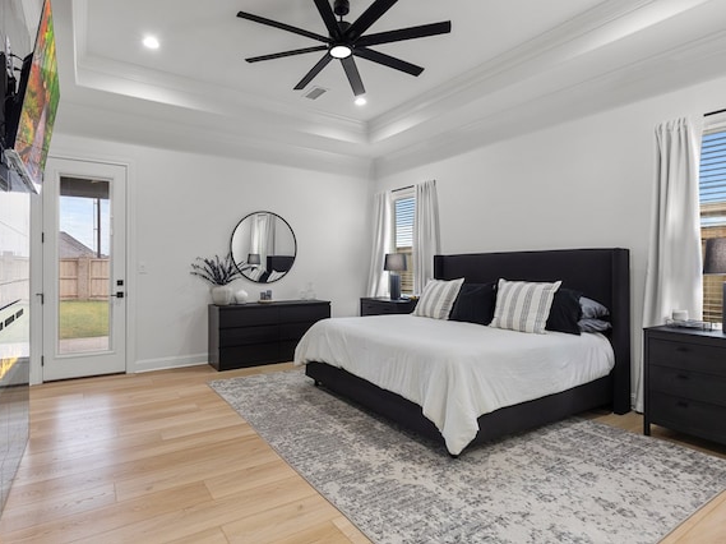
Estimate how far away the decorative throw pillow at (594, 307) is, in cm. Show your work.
Opposite edges: (581, 311), (609, 311)
Physical size ≈ 23.0 cm
Apparent size = 609 − 581 = 28 px
Focal length ≈ 410 px
Distance = focal length × physical size / apparent size = 410 × 23.0 / 28 = 336.8 cm
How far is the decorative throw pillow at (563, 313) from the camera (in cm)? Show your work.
Opposite edges: (563, 287), (563, 333)
Physical size ≈ 37.1 cm
Apparent size = 333 − 287 = 46 px
Distance = focal length × physical size / apparent size = 410 × 37.1 / 46 = 330.7 cm
